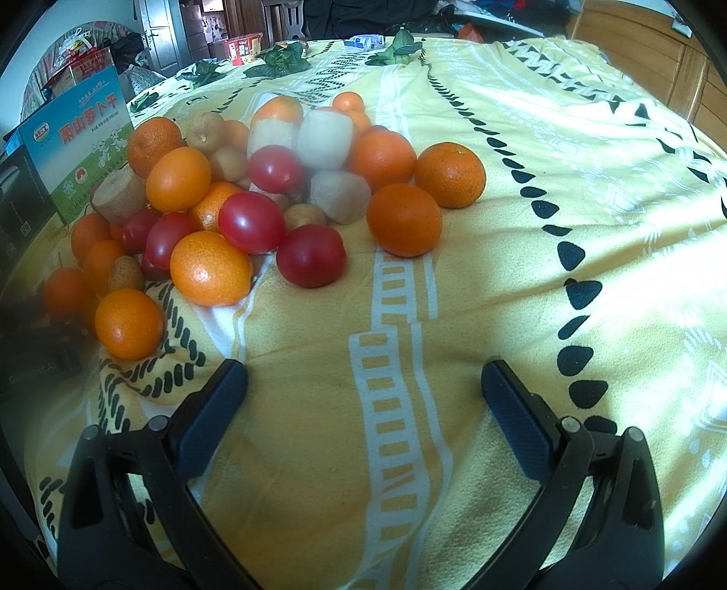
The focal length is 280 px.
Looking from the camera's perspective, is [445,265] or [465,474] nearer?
[465,474]

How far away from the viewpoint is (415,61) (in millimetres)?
435

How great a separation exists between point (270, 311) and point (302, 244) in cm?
3.0

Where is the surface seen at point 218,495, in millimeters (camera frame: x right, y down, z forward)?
(-50, 74, 70)

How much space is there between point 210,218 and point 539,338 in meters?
0.162

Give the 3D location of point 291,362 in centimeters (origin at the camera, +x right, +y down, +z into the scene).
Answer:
(-2.6, 2.8, 10.0)

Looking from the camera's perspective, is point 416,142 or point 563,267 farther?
point 416,142

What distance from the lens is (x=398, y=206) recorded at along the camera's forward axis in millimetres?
112

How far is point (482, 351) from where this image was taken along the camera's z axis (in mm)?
96

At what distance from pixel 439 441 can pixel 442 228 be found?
86mm

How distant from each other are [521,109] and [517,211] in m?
0.259

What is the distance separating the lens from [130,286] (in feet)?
0.372

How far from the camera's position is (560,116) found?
24.8cm

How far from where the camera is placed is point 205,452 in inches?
2.53

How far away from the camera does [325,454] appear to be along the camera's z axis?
0.081m

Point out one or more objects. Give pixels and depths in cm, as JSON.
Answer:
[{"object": "red tomato", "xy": [311, 256], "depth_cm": 11.0}, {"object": "orange", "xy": [403, 219], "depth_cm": 11.1}]

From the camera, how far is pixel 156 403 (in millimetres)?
89
